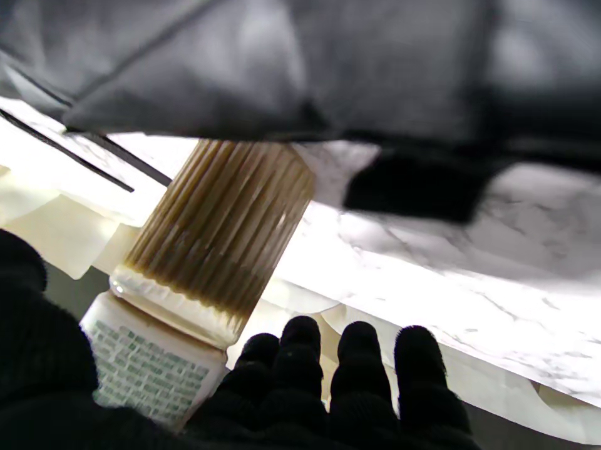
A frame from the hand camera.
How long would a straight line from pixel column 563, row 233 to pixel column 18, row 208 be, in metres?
about 0.981 metres
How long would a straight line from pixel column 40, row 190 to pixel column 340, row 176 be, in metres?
about 0.904 metres
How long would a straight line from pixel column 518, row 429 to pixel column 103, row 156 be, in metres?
about 0.675 metres
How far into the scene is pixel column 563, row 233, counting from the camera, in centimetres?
about 11.0 centimetres
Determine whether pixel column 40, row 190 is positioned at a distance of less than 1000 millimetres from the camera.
yes
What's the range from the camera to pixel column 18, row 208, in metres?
about 0.758 metres
